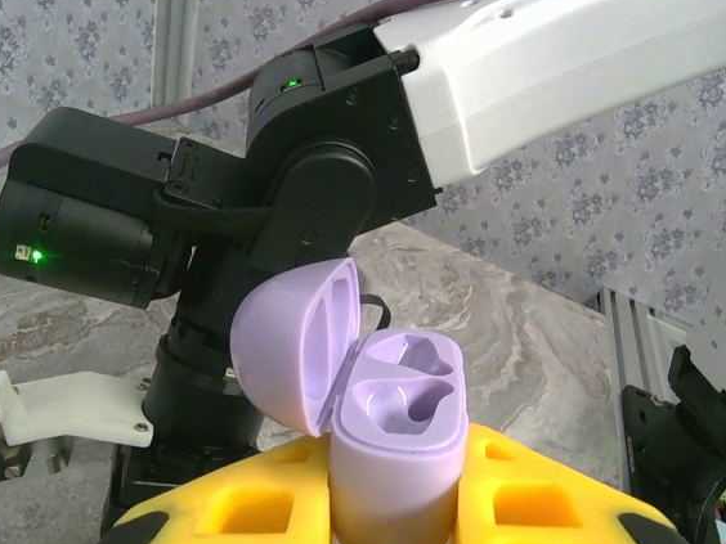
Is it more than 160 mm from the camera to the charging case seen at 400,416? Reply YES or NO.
NO.

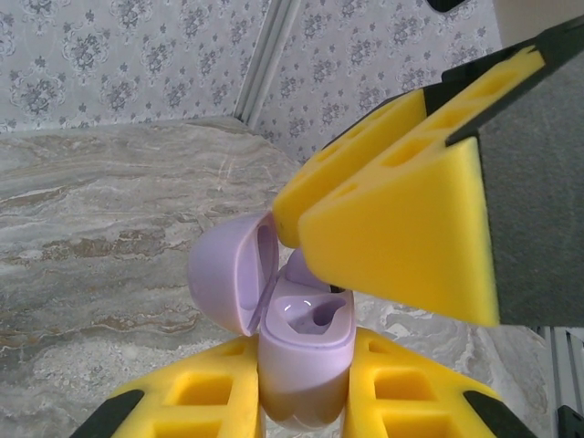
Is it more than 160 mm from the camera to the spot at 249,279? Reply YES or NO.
NO.

